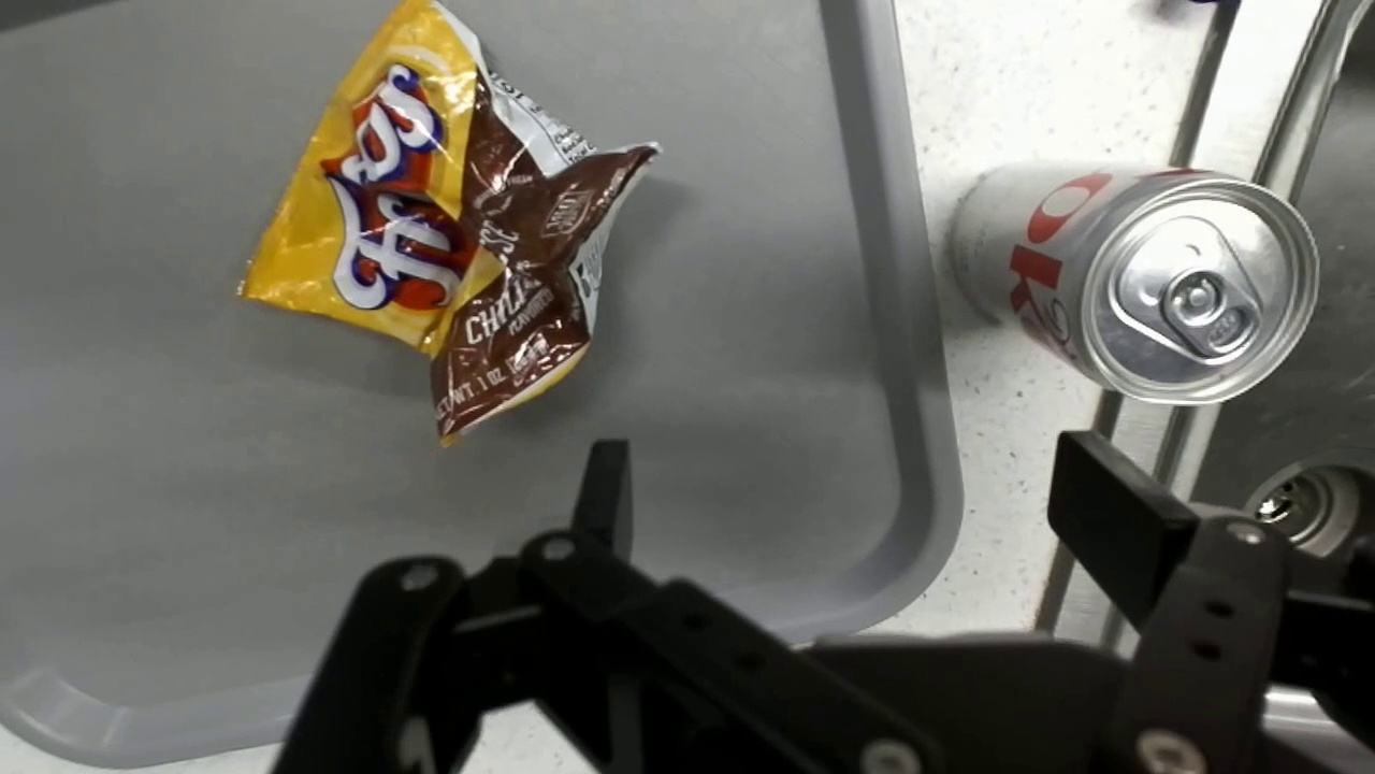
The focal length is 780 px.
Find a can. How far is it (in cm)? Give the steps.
Location: (1147, 264)
Edges: (1126, 395), (1139, 166)
Span in pixels = √((1139 − 1126)² + (395 − 166)²) = 229 px
True span ≈ 5.6 cm
Distance = focal length × true span / span in pixels = 780 × 5.6 / 229 = 19.1 cm
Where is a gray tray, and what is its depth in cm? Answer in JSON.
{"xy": [227, 469], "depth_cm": 31.2}
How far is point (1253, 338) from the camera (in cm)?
18.5
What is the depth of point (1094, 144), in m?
0.272
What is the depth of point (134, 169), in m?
0.276
